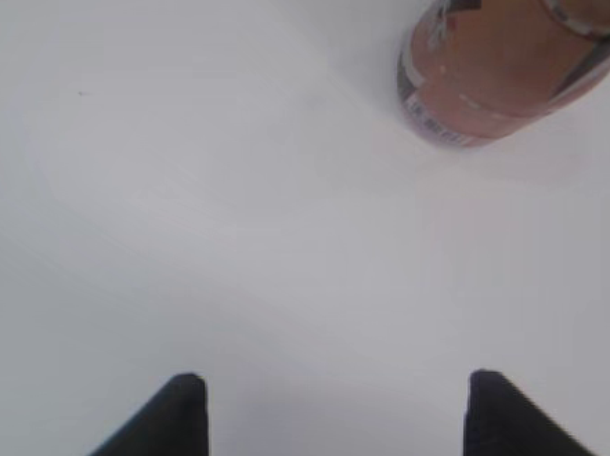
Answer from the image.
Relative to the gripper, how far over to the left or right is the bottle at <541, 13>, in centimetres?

right by 5.3

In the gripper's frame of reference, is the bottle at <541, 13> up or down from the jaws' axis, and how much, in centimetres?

up by 6.5

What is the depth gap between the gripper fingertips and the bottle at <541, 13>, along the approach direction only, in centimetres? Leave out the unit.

8.6

